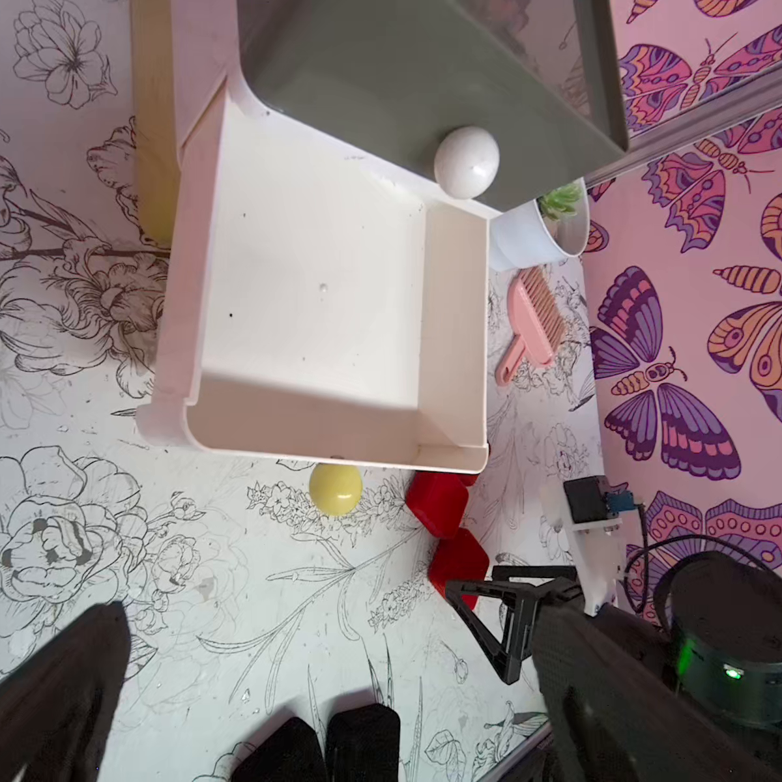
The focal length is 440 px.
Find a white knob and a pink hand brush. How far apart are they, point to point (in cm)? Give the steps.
White knob: at (466, 161), depth ≈ 18.9 cm
Pink hand brush: at (535, 318), depth ≈ 57.9 cm
Difference across the image ≈ 21.0 cm
Depth difference = 57.9 - 18.9 = 39.0 cm
Straight-line distance = √(difference across the image² + depth difference²) = √(21.0² + 39.0²) = 44.3 cm
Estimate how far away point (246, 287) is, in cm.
23.3
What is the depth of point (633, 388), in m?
0.716
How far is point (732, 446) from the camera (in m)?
0.622
